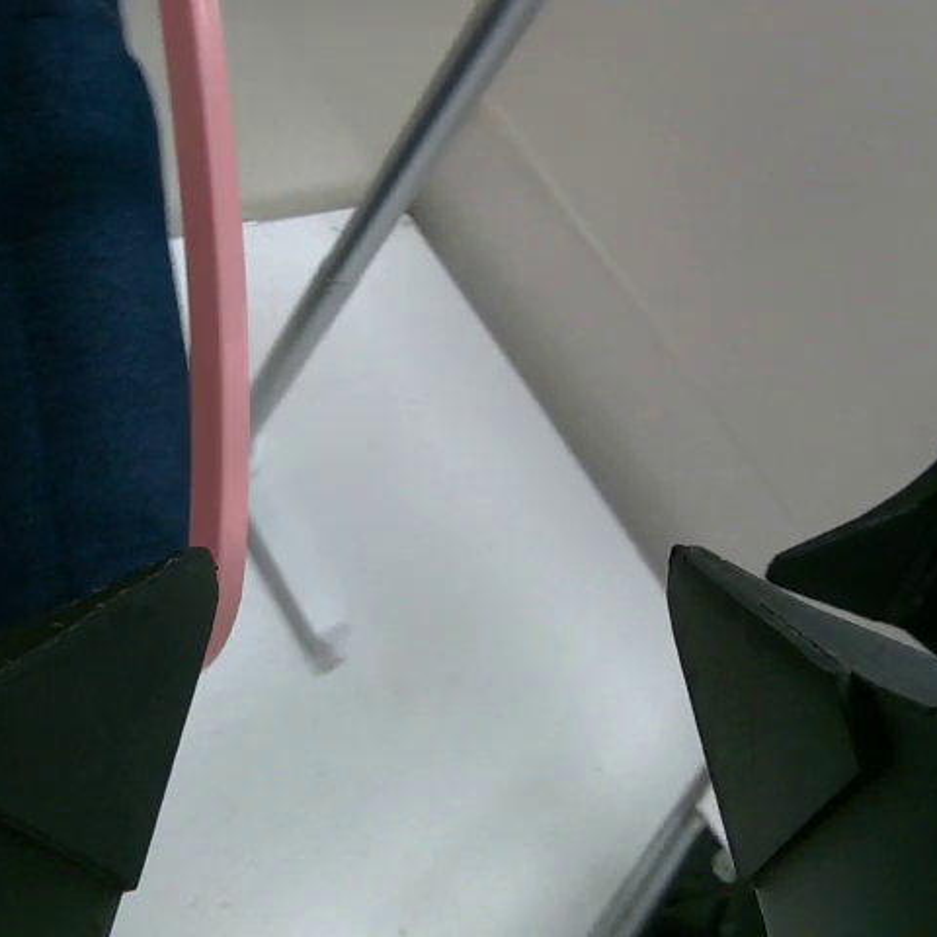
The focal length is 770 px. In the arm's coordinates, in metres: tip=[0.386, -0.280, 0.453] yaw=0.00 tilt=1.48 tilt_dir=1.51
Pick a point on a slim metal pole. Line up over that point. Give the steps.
Slim metal pole: pixel (391, 196)
Spot straight below the gripper: (79, 836)
Gap right in the image ≈ 0.035 m
Gap up in the image ≈ 0.263 m
Image right, in the arm's axes = (cos(yaw), sin(yaw)) = (cos(0.00), sin(0.00)) = (1.000, 0.000)
Image up, in the arm's axes = (-sin(yaw), cos(yaw)) = (0.000, 1.000)
Move = gap right * image right + gap up * image up = 0.035 * (1.000, 0.000) + 0.263 * (0.000, 1.000) = (0.035, 0.263) m
Goal = tip + move = (0.386, -0.280) + (0.035, 0.263) = (0.421, -0.017) m
Length of the move = sqrt(0.035^2 + 0.263^2) = 0.265 m
Already lined up (within 0.02 m)? 0.265 >= 0.02, so no
